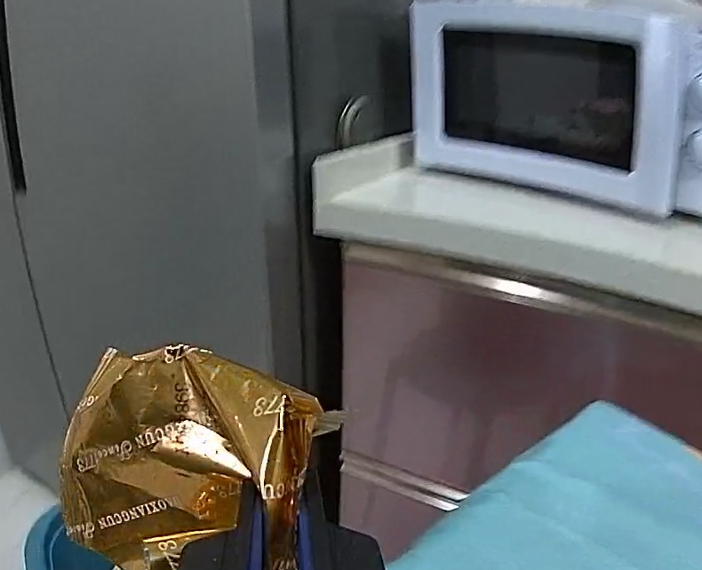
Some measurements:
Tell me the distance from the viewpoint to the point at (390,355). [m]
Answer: 0.662 m
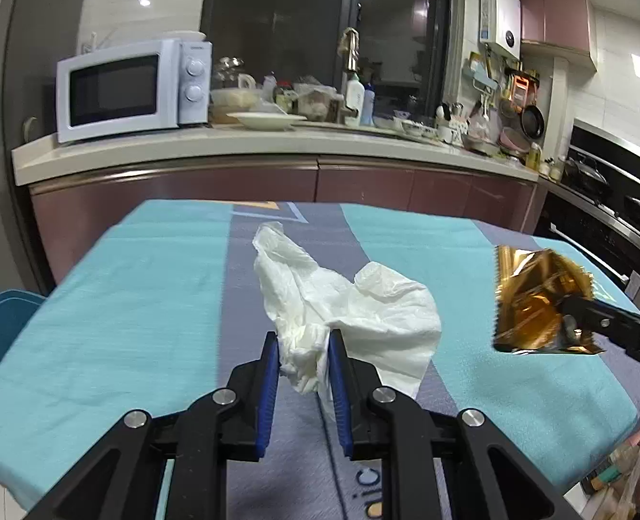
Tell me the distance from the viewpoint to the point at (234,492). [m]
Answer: 0.119 m
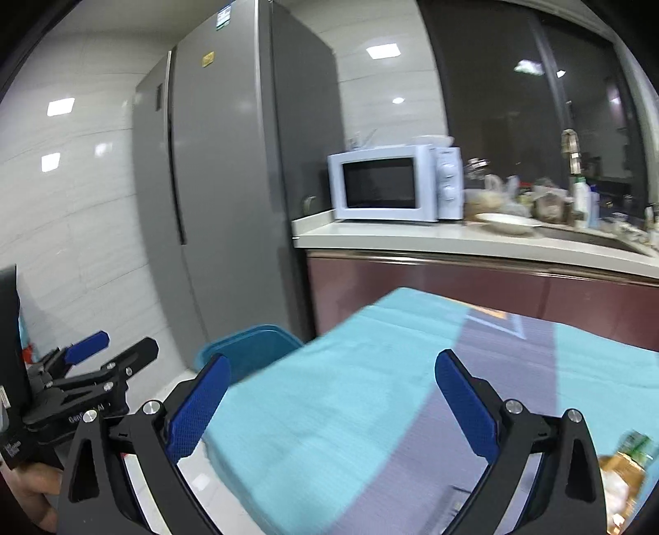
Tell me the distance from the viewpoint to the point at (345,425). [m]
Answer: 0.229 m
